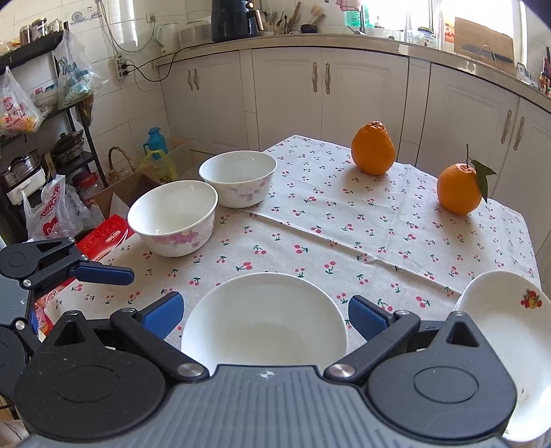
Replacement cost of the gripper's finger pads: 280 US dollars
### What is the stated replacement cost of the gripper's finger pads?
280 US dollars

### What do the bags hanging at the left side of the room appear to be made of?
Thin plastic

### From the camera, how far is the knobbly orange at (373, 148) in inches? Leave out the unit.
15.1

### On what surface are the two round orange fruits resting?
The two round orange fruits are resting on the white table.

### What's the distance to the leafy orange at (460, 190) from the camera position in inches? Leave out the unit.
11.8

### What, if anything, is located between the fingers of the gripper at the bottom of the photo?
A rounded white container is located between the gripper's fingers, though it is unclear whether it is being gripped.

